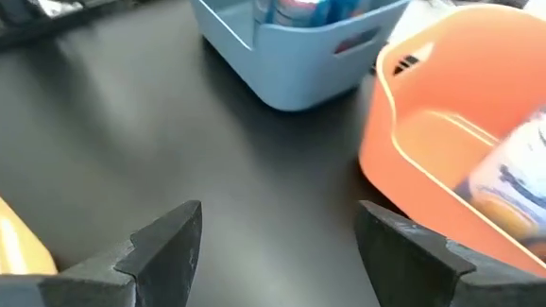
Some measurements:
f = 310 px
Gripper-to-blue bin near x=288, y=60 alignment offset, please.
a) left 2.7 cm / down 4.4 cm
b) right 2.7 cm / down 4.4 cm
c) left 2.7 cm / up 4.4 cm
d) right 2.7 cm / up 4.4 cm
-> d
For the next grasp on the orange bin near x=450, y=104, shift left or shift right?
a) right
b) left
-> a
Along the approach direction, how far must the gripper still advance to reach the blue bin near x=288, y=60?
a) 21.0 cm
b) 29.5 cm
c) 41.3 cm
d) 57.9 cm
-> a
Does the TCP fall short of the orange bin near x=450, y=104 after 10 cm along its heading?
a) Yes
b) No
-> a
